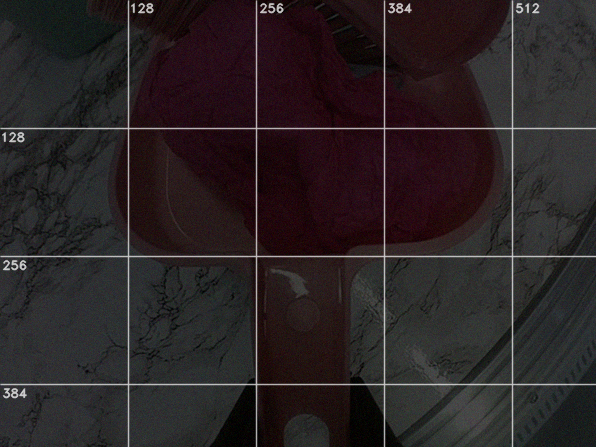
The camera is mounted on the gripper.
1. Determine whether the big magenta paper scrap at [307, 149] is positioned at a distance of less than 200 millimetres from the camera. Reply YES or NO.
YES
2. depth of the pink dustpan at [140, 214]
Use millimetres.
102 millimetres
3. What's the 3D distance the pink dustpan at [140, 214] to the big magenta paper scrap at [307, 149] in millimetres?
66 millimetres
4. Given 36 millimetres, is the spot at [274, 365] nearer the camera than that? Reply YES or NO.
NO
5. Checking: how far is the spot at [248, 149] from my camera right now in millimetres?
79 millimetres
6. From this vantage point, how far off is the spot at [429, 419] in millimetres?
218 millimetres
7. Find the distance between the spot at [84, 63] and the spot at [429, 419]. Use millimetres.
464 millimetres
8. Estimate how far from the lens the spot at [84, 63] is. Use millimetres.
234 millimetres
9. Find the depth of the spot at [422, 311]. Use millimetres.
223 millimetres
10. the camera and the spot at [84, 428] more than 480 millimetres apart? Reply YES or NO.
NO
